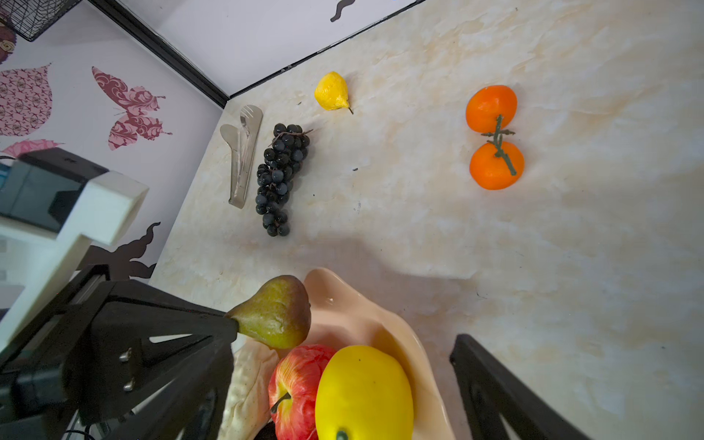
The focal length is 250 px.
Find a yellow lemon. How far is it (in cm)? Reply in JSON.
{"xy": [363, 400], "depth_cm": 14.7}
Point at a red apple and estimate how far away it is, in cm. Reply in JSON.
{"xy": [294, 381], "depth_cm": 19.8}
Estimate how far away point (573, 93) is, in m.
0.232
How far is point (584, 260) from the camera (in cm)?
18.5
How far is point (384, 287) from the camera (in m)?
0.262
